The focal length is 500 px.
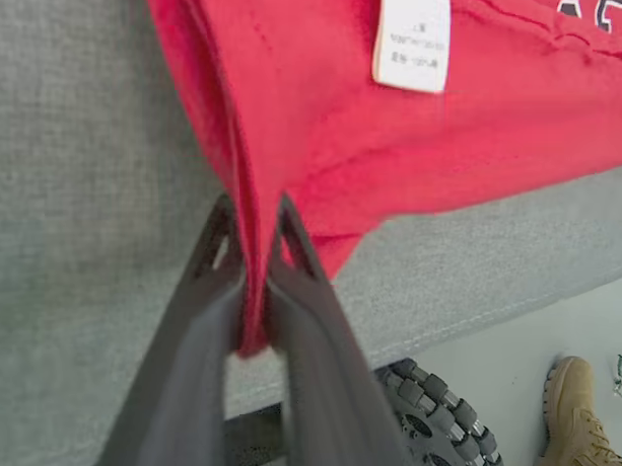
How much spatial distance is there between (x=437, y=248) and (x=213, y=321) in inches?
5.29

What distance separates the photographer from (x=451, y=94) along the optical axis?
0.162m

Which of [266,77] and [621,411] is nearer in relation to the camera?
[266,77]

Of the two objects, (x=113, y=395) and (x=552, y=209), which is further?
(x=552, y=209)

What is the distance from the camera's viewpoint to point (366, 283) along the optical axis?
0.169m

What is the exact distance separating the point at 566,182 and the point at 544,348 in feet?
2.763

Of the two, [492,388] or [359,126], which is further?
[492,388]

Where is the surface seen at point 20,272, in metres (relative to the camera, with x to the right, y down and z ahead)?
(-0.058, 0.008, 0.094)

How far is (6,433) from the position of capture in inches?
3.95

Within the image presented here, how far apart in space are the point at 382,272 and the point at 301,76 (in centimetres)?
8.2

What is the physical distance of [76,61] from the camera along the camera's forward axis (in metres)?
0.092

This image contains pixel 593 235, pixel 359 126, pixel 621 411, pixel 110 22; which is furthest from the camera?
pixel 621 411

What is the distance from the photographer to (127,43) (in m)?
0.098

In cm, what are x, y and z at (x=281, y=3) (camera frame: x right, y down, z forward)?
(-0.6, -5.4, 11.1)

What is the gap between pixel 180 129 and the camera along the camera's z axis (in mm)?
110

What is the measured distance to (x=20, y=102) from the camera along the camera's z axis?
86mm

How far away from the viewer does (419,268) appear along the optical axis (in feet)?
0.618

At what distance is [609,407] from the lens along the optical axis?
1241mm

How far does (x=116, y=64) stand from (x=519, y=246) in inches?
7.78

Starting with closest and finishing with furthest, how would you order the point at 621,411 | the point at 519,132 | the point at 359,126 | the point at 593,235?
1. the point at 359,126
2. the point at 519,132
3. the point at 593,235
4. the point at 621,411

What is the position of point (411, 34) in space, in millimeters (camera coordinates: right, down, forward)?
(27, -54, 134)

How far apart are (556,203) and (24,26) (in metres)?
0.241
